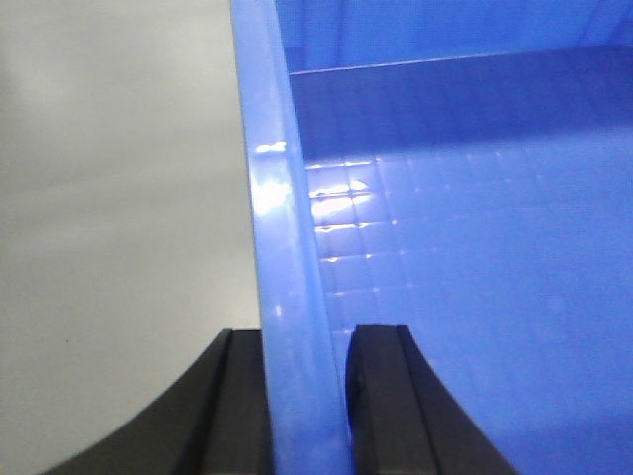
In this picture, how far from the camera is the blue bin at (466, 277)?
A) 56.2 cm
B) 252.0 cm
C) 119.0 cm
D) 26.5 cm
D
Tell me the distance between the camera and the point at (561, 349).
A) 40.7 cm
B) 25.7 cm
B
I want to know how far the point at (569, 108) is from the camera.
A) 33.5 cm
B) 59.2 cm
A
Verify: the point at (252, 402) has smaller depth from the camera than the point at (438, 315).
A) Yes
B) No
A
